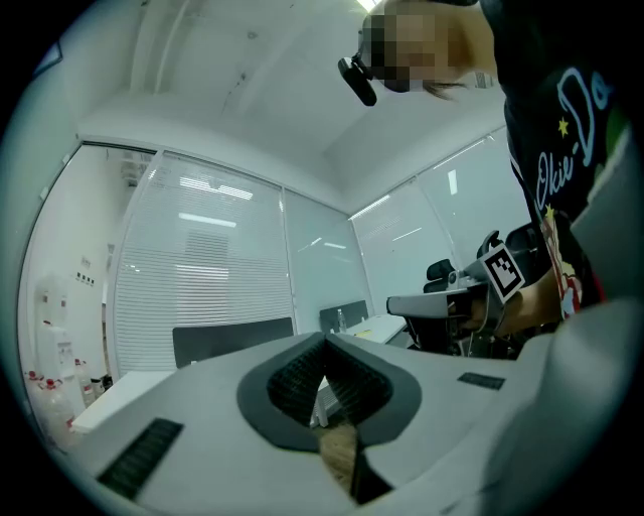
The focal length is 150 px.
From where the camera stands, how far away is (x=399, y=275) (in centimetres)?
174.9

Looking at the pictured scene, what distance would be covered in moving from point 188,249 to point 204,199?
1.418 feet

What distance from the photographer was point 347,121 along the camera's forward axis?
2.11m

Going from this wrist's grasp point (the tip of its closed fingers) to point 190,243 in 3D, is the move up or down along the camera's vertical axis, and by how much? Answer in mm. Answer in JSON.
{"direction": "up", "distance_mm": 125}

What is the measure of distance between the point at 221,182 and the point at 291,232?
0.78 m

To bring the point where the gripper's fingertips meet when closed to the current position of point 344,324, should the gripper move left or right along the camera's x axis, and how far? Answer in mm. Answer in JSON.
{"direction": "right", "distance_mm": 224}

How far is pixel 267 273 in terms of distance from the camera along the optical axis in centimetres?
113.3

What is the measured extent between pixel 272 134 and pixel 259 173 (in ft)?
3.27

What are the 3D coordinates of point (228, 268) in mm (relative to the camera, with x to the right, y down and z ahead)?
(-620, 97, 947)

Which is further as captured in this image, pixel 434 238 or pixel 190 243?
pixel 434 238

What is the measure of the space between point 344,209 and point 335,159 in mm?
1119

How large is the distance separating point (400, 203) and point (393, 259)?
0.76 meters

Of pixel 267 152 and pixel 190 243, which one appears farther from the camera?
pixel 267 152

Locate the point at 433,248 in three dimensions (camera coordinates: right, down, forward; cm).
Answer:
(129.4, -6.8, 149.3)

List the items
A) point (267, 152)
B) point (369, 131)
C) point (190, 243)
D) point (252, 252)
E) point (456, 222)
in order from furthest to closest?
1. point (369, 131)
2. point (267, 152)
3. point (456, 222)
4. point (252, 252)
5. point (190, 243)

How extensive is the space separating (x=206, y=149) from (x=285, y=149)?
1.13 m

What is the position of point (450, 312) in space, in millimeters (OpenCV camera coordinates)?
(153, 69, 139)

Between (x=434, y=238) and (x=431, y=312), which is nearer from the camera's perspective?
(x=431, y=312)

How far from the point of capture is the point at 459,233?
1292mm

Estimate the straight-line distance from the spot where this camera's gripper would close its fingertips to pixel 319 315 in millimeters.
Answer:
1301

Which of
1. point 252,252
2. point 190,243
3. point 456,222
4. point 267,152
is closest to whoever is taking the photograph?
point 190,243

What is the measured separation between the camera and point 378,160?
6.582 feet

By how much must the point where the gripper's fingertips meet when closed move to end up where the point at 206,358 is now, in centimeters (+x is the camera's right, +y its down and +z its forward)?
(-63.5, 52.6, 52.0)

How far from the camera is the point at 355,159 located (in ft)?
7.53

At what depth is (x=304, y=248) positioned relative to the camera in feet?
4.88

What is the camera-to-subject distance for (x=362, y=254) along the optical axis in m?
2.17

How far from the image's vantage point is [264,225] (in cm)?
127.5
